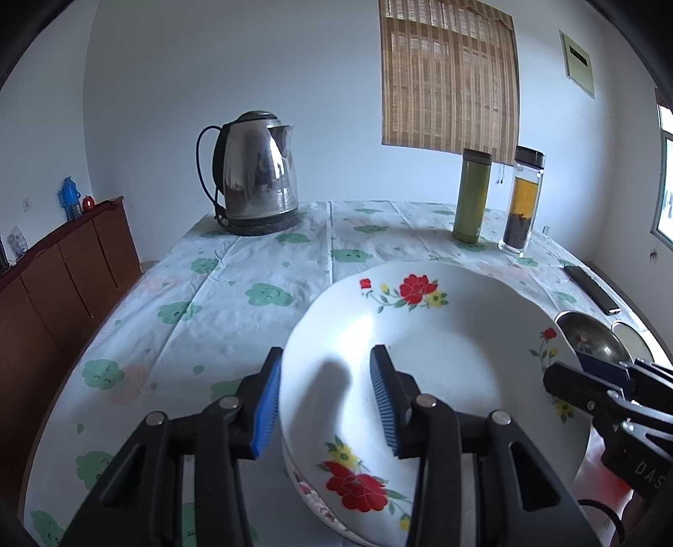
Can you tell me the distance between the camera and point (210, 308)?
289 millimetres

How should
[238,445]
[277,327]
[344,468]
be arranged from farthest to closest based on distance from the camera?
[277,327] > [344,468] > [238,445]

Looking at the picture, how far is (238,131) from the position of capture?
40.2 centimetres

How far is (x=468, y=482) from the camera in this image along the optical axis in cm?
8.8

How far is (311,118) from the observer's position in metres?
1.404

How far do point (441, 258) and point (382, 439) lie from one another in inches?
13.40

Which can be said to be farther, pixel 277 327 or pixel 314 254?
pixel 314 254

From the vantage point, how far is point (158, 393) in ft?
0.597

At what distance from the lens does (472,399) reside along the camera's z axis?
0.410ft

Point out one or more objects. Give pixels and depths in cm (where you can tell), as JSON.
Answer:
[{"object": "steel kettle", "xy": [257, 173], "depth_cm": 44.4}, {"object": "wooden cabinet", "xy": [63, 274]}, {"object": "steel bowl", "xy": [593, 337]}]

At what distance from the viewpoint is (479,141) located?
1.457m

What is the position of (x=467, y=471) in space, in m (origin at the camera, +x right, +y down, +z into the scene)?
(0.073, 0.097, 0.095)

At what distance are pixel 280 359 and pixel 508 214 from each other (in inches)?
20.23

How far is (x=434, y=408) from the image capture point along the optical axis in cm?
7.2

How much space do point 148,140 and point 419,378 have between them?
2218 mm

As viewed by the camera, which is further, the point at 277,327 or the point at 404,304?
the point at 277,327

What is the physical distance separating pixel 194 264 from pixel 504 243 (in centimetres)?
58.3

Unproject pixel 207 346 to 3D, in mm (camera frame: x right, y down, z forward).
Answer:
(-123, 60, 235)
